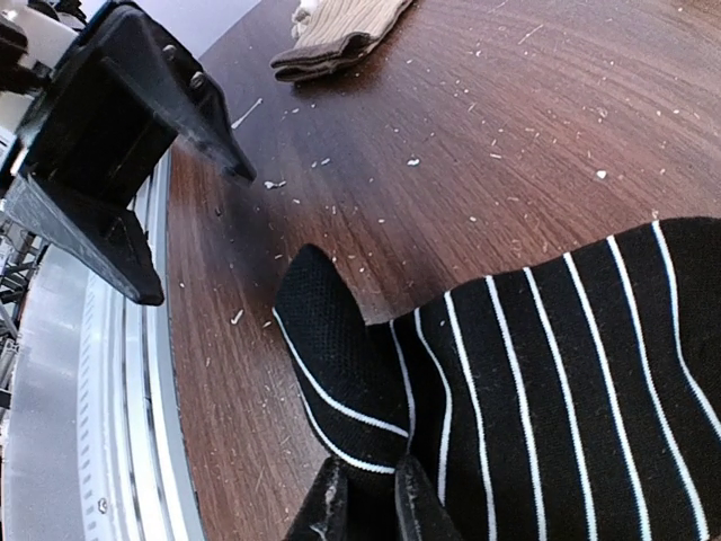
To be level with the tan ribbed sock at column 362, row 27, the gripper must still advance 18.8 centimetres.
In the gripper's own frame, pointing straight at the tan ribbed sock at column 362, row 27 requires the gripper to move up.
